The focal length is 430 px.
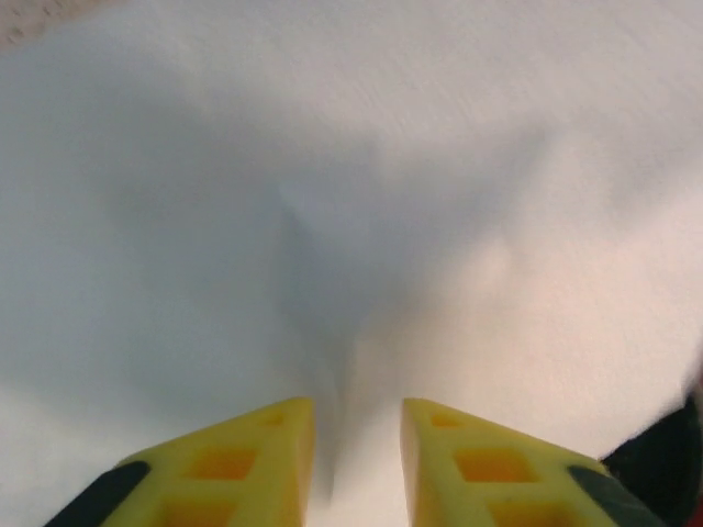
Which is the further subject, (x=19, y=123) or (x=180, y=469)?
(x=19, y=123)

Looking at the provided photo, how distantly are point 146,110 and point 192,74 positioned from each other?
0.026 meters

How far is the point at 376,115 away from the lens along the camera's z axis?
0.189 meters

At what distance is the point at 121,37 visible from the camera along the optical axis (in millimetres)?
180

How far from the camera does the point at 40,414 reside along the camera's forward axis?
0.160 metres

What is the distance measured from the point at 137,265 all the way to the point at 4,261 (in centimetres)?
4.7

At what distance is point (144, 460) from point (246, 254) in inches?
4.96

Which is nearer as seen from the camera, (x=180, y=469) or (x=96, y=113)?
(x=180, y=469)

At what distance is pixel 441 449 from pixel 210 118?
0.565ft

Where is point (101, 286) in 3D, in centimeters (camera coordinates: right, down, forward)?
(-10.4, 1.0, 17.7)

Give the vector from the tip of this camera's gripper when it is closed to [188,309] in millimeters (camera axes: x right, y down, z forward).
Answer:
(-72, -14, 93)

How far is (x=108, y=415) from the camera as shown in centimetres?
17.0

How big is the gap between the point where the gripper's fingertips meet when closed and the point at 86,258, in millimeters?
144

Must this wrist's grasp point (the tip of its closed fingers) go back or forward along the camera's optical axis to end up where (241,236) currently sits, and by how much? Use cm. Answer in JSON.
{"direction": "forward", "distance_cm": 9.4}

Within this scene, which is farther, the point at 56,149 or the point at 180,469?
the point at 56,149

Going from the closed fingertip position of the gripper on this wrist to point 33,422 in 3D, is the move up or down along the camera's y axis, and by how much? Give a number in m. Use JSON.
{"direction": "down", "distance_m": 0.026}

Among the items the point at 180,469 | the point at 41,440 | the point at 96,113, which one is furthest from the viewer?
the point at 96,113

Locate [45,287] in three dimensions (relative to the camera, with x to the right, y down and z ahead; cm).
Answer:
(-12.2, 1.0, 16.9)

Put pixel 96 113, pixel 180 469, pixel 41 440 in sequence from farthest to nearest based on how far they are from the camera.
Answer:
pixel 96 113 > pixel 41 440 > pixel 180 469

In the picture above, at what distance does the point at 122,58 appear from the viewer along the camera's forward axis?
0.591 feet

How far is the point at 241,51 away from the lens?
0.619ft

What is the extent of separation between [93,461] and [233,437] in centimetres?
13.2

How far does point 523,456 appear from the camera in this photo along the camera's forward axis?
0.068 meters

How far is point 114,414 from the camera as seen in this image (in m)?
0.171

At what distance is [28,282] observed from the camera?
16.7cm

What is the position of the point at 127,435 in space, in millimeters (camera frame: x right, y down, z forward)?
(-91, 70, 172)

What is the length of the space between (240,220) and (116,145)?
6.2 cm
